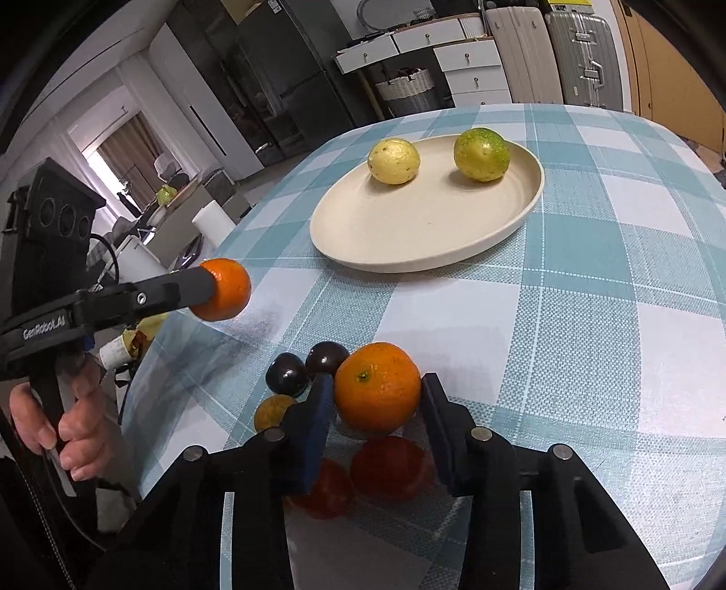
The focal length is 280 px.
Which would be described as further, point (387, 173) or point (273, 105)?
point (273, 105)

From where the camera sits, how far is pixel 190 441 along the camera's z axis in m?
0.17

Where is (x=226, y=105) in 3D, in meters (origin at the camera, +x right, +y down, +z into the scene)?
(-1.678, -2.327, 2.121)

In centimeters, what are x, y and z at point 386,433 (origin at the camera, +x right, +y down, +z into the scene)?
(0.5, 5.3, 11.5)

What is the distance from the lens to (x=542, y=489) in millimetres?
58

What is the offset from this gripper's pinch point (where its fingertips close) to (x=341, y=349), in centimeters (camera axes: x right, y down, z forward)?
(-2.0, -1.7, 2.1)

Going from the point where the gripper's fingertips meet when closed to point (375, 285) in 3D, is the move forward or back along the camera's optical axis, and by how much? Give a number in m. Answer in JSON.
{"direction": "forward", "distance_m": 0.062}

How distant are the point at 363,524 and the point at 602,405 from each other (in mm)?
123

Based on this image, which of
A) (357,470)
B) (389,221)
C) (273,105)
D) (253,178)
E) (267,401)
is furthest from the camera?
(253,178)

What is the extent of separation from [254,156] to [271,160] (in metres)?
0.22

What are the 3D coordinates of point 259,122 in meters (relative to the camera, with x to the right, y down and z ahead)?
(-1.273, -2.091, 2.324)

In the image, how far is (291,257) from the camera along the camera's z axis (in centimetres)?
26.3

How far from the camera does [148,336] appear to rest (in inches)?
17.87

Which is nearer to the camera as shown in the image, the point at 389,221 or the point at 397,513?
the point at 397,513

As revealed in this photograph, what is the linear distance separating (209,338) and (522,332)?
0.872 ft

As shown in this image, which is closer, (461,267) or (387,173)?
(461,267)

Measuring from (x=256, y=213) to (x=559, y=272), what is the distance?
17.15 inches

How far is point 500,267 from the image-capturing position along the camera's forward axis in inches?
6.26

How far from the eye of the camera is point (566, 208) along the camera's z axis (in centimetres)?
16.4

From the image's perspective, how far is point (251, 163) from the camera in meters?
2.83

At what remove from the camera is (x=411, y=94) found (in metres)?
1.44

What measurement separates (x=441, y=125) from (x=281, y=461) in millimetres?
460

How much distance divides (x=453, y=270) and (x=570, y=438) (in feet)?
0.40

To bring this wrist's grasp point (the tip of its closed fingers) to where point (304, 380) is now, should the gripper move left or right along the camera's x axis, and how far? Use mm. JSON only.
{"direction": "left", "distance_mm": 43}

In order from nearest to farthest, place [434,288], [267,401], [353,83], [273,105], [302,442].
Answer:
[302,442], [267,401], [434,288], [353,83], [273,105]

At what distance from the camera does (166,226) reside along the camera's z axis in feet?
3.04

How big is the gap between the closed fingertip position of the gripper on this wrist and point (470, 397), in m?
0.04
